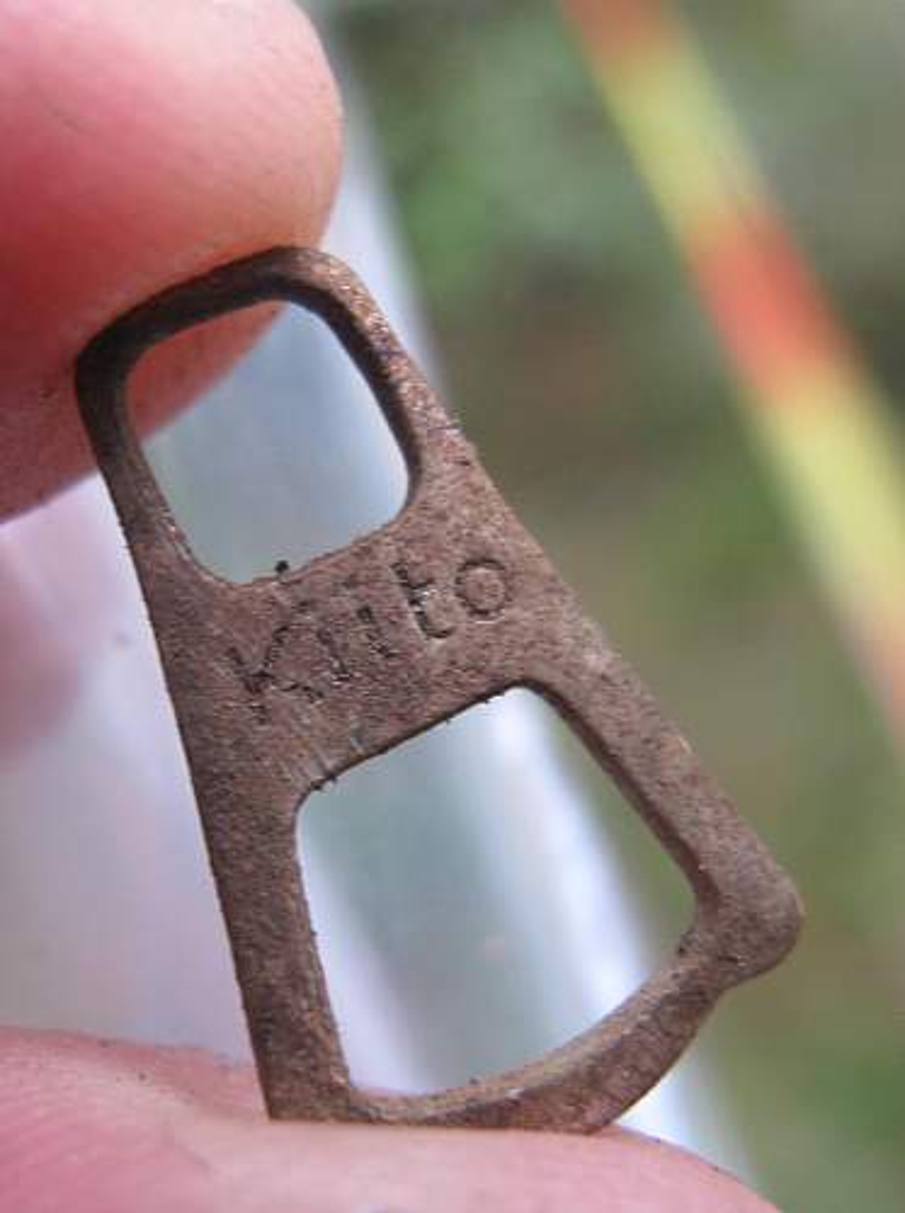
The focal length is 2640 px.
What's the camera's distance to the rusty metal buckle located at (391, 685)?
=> Depth: 0.073 m.
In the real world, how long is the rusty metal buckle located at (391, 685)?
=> Roughly 0.026 m.
